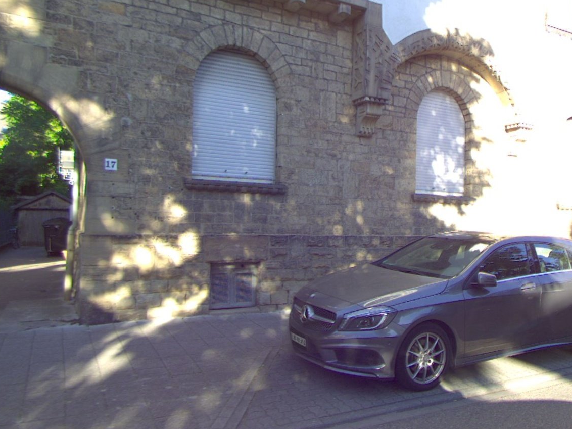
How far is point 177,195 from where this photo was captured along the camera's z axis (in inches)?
293

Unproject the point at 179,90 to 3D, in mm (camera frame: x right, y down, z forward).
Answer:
(-1528, -1736, 7502)

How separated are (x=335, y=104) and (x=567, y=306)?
4.86 metres

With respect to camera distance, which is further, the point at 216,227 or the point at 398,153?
the point at 398,153

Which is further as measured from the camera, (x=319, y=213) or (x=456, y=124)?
(x=456, y=124)

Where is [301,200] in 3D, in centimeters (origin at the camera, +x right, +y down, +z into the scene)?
(27, -23, 827)

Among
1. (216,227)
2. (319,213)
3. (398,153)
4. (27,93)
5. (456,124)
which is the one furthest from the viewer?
(456,124)

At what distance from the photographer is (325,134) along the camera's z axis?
845 centimetres

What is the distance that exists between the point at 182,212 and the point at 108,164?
1.17 metres

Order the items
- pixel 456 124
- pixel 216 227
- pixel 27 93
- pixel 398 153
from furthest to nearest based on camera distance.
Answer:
pixel 456 124, pixel 398 153, pixel 216 227, pixel 27 93

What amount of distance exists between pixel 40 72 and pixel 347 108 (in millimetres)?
4588

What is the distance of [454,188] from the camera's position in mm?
9807

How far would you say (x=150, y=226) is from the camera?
7.33 metres

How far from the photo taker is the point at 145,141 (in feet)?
23.8

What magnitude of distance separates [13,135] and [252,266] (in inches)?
1248

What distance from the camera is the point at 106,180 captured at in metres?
7.08

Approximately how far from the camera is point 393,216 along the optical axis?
29.6 ft

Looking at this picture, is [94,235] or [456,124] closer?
[94,235]

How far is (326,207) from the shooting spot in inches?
332

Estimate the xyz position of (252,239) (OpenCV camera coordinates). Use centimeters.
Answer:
(-50, 38, 785)

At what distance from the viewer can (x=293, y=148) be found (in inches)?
324

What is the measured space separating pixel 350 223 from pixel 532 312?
12.8 feet

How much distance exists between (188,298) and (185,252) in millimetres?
648
